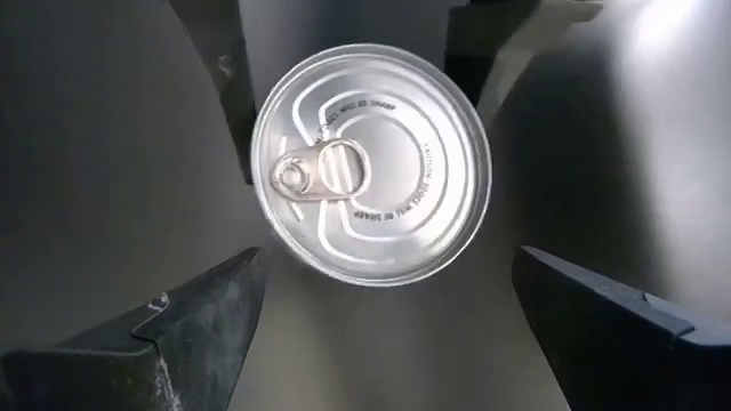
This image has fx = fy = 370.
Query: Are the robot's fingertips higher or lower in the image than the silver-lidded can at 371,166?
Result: lower
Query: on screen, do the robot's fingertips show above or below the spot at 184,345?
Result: above
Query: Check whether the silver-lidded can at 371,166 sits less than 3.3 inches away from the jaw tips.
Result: yes
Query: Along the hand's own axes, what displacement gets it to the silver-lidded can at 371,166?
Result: left: 0.3 inches; up: 0.9 inches; forward: 1.3 inches
